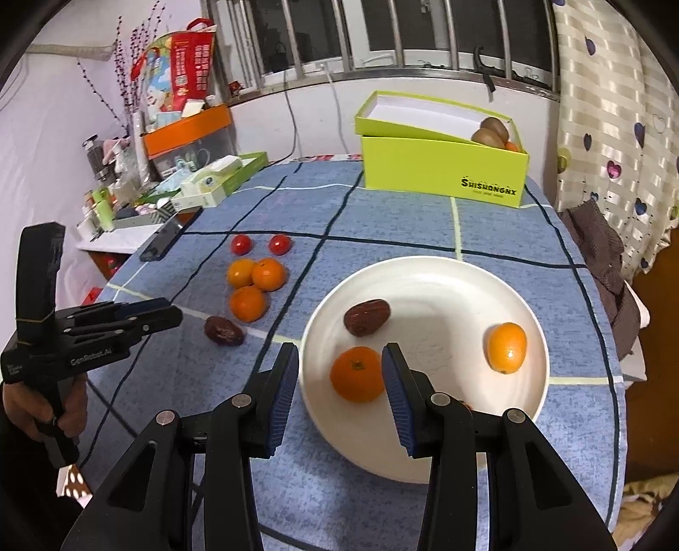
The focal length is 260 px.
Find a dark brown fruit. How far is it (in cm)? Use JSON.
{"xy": [364, 318], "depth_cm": 20.5}
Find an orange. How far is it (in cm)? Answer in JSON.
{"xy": [357, 368], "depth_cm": 16.4}
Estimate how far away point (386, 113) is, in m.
0.41
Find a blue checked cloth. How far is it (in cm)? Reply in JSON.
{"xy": [314, 500], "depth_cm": 12.9}
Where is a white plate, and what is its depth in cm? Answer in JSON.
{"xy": [446, 303], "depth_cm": 22.5}
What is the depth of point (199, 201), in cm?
48.0
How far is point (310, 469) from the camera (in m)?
0.14
